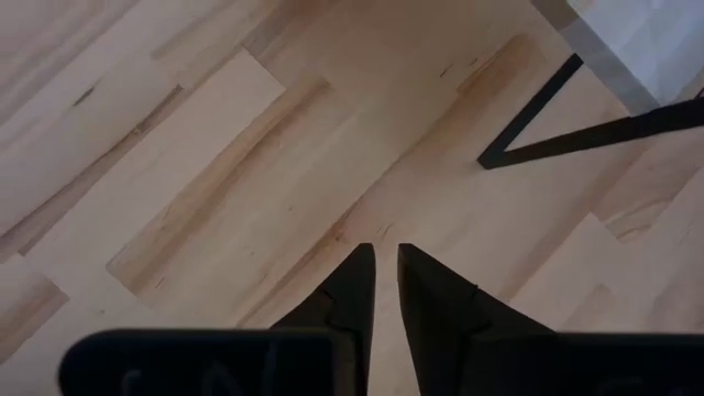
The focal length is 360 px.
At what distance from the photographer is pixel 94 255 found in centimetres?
24.3

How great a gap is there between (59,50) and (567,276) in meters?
0.408

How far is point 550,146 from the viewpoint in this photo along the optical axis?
0.187 meters

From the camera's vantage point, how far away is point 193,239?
0.250 m

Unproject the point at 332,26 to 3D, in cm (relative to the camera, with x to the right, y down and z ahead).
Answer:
(-1.6, -12.9, 26.1)

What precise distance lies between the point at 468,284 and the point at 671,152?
0.326 meters

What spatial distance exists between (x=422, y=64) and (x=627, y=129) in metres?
0.159

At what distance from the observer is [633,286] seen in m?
0.289

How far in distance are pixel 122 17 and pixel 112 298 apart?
19.6 cm

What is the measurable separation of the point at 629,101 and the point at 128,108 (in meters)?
0.285

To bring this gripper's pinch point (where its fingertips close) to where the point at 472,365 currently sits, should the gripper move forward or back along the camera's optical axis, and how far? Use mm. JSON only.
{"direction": "back", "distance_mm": 55}

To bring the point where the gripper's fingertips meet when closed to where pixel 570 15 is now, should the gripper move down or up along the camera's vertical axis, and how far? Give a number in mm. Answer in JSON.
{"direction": "up", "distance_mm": 85}

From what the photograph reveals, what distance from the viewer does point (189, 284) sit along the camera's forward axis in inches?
9.84

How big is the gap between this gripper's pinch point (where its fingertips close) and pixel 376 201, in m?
0.157

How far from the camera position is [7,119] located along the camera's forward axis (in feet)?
0.777

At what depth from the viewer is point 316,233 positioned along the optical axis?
0.854 feet

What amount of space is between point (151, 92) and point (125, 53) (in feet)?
0.105

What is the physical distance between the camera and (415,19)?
0.880 ft

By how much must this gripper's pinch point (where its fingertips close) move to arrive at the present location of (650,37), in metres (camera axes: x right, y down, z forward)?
(0.094, -0.077, 0.015)

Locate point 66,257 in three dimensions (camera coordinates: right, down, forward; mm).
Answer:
(-197, 39, 241)

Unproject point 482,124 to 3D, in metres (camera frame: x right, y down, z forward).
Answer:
(0.098, -0.059, 0.274)

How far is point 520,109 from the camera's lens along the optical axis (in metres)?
0.278
